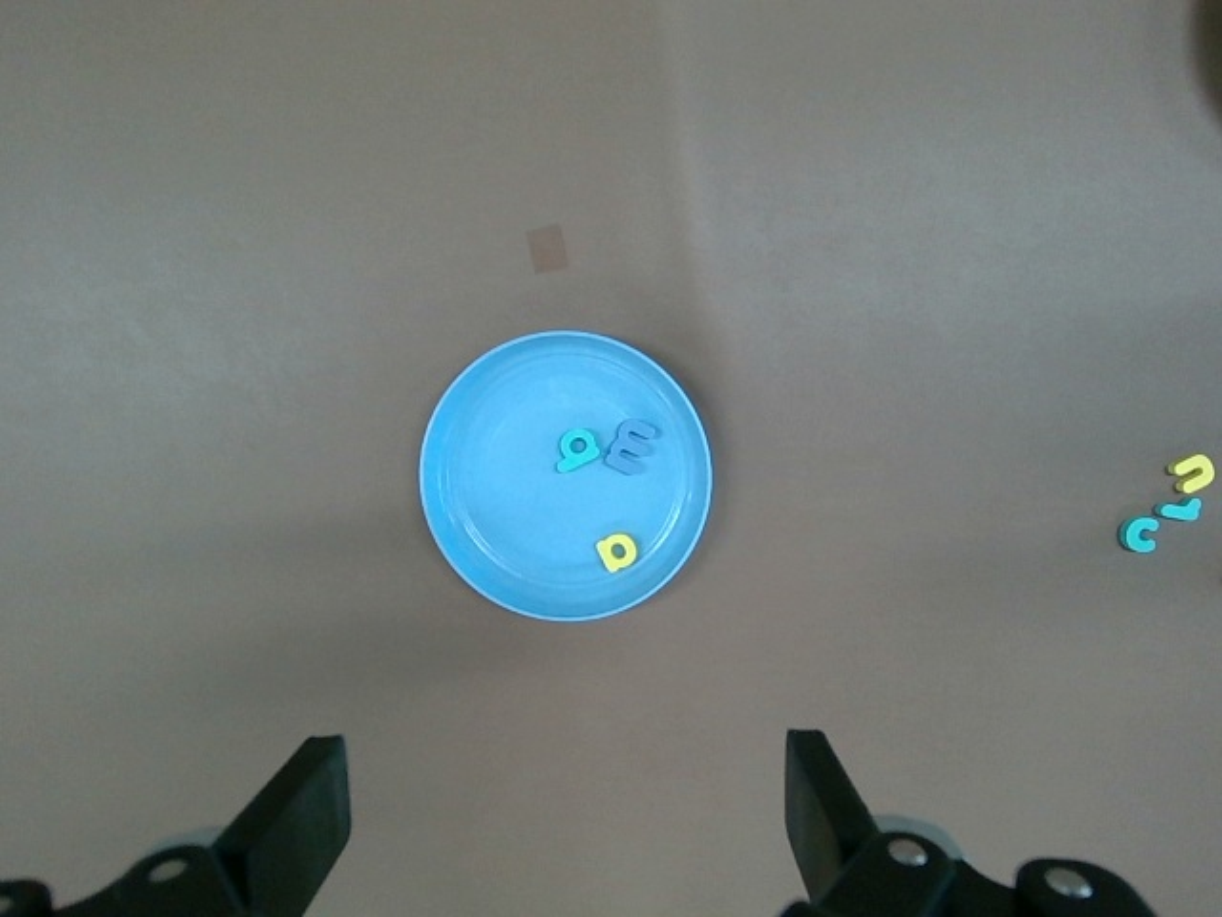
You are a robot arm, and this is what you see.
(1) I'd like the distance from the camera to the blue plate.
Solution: 0.52 m.
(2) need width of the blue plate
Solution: 0.20 m.
